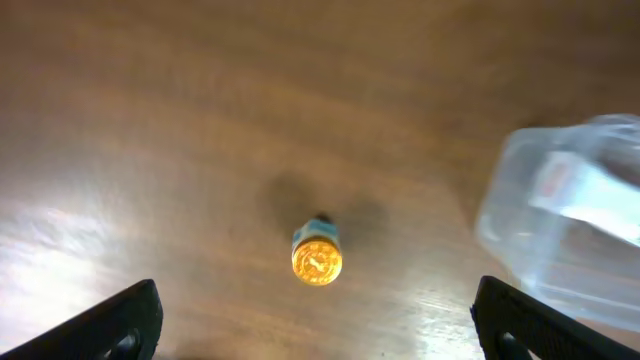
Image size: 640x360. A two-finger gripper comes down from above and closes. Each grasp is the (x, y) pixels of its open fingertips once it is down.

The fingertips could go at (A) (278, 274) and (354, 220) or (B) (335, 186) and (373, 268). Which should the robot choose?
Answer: A

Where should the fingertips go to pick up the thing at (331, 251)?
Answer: [[281, 249], [349, 245]]

